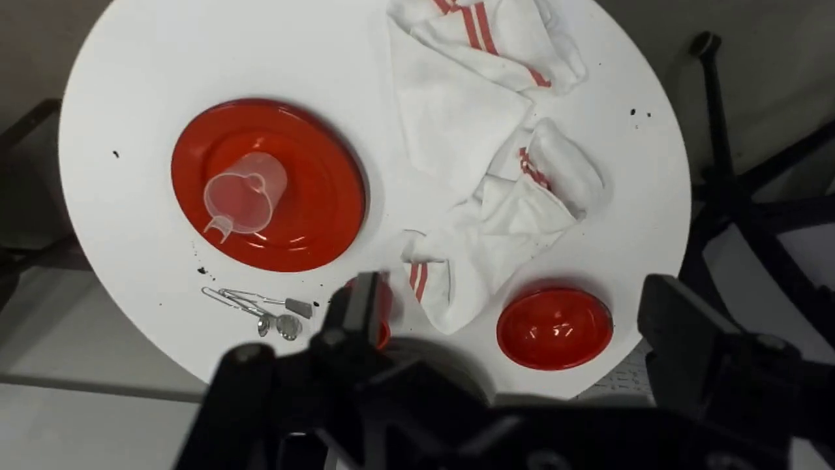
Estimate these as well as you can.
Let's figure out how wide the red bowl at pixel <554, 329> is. 6.4 inches
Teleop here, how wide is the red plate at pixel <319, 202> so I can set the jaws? 10.1 inches
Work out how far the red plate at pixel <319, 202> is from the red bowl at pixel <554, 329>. 15.6 inches
